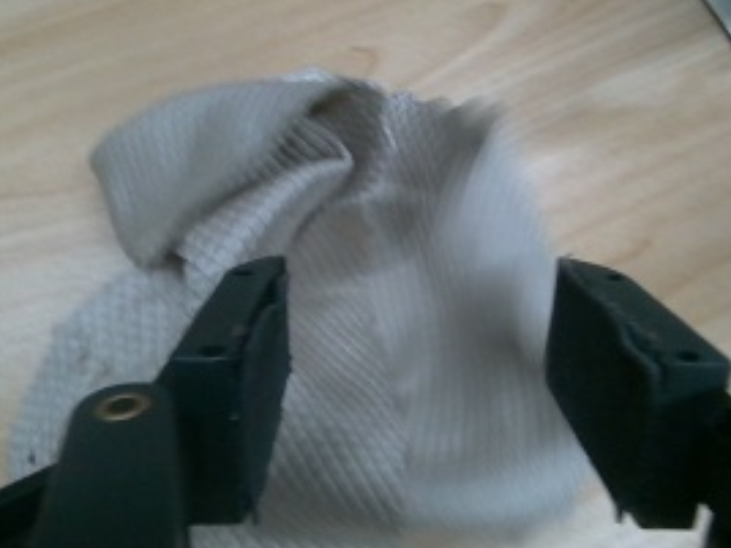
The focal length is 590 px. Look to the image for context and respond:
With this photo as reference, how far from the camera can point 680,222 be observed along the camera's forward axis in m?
0.184

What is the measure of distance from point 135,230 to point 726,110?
19.4 cm

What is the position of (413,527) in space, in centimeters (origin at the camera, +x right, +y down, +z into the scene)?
(1.2, 6.3, 14.6)

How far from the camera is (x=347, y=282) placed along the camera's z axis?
16.9 cm

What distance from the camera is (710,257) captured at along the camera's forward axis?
0.595ft

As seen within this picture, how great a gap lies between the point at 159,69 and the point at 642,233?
15.8 centimetres

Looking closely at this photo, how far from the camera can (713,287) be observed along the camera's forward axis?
17.8 centimetres

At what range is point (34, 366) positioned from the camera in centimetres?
15.2

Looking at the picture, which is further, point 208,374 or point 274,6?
point 274,6

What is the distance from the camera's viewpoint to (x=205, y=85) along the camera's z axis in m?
0.183

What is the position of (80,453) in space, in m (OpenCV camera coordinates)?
(-0.030, 0.019, 0.062)

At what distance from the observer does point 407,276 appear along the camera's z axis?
0.557 ft

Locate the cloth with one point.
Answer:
(358, 312)

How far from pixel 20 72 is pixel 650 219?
0.653ft

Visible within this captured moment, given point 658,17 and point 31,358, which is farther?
point 658,17

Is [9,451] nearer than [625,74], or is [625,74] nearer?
[9,451]

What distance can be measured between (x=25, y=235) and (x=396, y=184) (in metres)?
0.105

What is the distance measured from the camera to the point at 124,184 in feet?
0.539
